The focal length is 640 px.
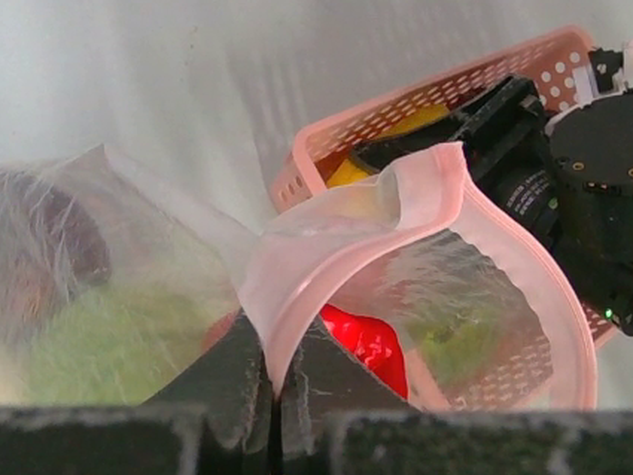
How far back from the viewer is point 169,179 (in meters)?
0.426

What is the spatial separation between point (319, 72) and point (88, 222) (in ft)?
0.720

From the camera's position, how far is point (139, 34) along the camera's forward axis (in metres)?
0.448

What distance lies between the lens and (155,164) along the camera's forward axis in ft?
1.396

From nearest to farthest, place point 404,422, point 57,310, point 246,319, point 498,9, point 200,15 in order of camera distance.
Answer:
1. point 404,422
2. point 246,319
3. point 57,310
4. point 200,15
5. point 498,9

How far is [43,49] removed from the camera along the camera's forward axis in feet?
1.365

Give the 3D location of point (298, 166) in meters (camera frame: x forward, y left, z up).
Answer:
(0.382, 0.011, 0.043)

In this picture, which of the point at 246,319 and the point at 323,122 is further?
the point at 323,122

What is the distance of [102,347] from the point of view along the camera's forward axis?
36.9cm

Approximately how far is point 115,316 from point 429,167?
10.81 inches

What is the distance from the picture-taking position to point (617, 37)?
2.188 ft

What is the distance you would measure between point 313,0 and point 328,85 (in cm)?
7.8

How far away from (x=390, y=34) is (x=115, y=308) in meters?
0.328

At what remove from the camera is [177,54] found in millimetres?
456

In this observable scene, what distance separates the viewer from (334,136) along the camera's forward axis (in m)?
0.410

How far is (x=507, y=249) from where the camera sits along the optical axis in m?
0.163

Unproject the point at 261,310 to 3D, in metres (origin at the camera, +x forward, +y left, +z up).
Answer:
(0.119, 0.010, -0.013)

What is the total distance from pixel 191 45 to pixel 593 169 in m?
0.302

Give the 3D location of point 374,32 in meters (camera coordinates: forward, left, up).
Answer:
(0.536, -0.048, 0.173)

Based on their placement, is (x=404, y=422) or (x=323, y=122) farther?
(x=323, y=122)

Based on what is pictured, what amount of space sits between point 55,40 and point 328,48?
208 millimetres

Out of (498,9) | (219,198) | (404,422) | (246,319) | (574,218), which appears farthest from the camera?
(498,9)

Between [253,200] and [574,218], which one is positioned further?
[253,200]
